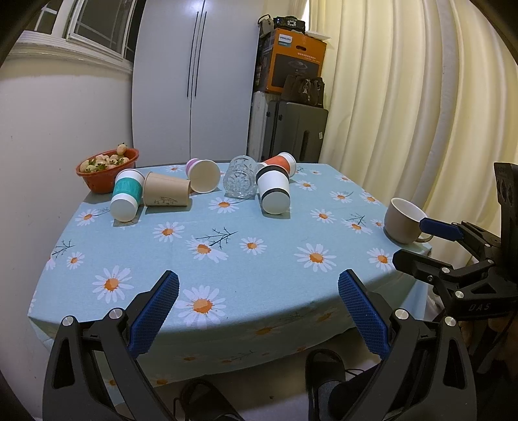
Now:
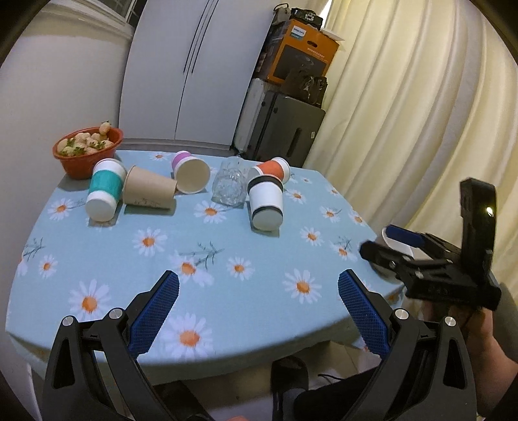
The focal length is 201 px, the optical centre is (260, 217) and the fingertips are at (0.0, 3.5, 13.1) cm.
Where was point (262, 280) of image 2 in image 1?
[274, 253]
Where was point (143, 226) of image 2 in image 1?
[162, 221]
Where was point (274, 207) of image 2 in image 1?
[279, 189]
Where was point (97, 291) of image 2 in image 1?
[119, 273]
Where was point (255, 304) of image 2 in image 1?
[268, 274]
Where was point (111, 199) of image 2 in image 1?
[132, 199]
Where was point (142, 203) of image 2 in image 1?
[161, 202]
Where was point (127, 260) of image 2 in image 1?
[147, 247]
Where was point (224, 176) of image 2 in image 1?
[233, 171]
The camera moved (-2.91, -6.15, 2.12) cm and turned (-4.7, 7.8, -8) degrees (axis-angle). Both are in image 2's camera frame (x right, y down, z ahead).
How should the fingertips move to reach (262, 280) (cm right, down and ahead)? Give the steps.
In image 1: (274, 253)
Lens distortion: small
Without the rotation = (274, 253) rotated by (4.7, -7.8, 8) degrees = (243, 236)
Shift in y = 236 - 280 = -44 px
Pixels from centre = 236 - 217 = 19 px
Depth = (focal length * move down - pixels from centre * move ahead) / shift = (201 * (-6.15) - 19 * 2.12) / (-44) = (-1236.15 - 40.28) / (-44) = -1276.43 / (-44) = 29.0 cm
Right of the camera ~ 0.3 cm
Down from the camera ~ 9.5 cm
Offset = (right, down, depth) - fingertips = (0.3, 9.5, 29.0) - (0.0, 3.5, 13.1) = (0.3, 6.0, 15.9) cm
Between the fingers? no
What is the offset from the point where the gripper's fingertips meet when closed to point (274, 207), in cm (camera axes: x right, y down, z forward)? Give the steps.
In image 1: (279, 189)
Lens distortion: small
Without the rotation = (279, 189) rotated by (4.7, -7.8, 8) degrees = (257, 173)
Shift in y = 173 - 207 = -34 px
Pixels from centre = 173 - 217 = -44 px
Depth = (focal length * move down - pixels from centre * move ahead) / shift = (201 * (-6.15) - (-44) * 2.12) / (-34) = (-1236.15 - (-93.28)) / (-34) = -1142.87 / (-34) = 33.6 cm
Right of the camera = (x - centre x) * depth / focal length = (274 - 260) * 33.6 / 201 = 2.3 cm
Down from the camera = (y - centre y) * depth / focal length = (207 - 217) * 33.6 / 201 = -1.7 cm
Offset = (right, down, depth) - fingertips = (2.3, -1.7, 33.6) - (0.0, 3.5, 13.1) = (2.3, -5.2, 20.5) cm
Between the fingers? no
